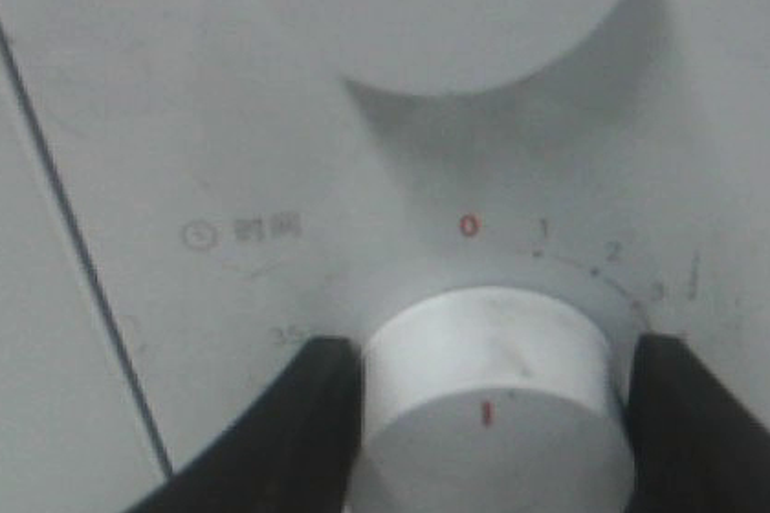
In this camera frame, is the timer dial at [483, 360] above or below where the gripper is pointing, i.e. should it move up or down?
up
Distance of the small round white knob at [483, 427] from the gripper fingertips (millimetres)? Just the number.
13
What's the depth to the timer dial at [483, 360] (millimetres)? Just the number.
108
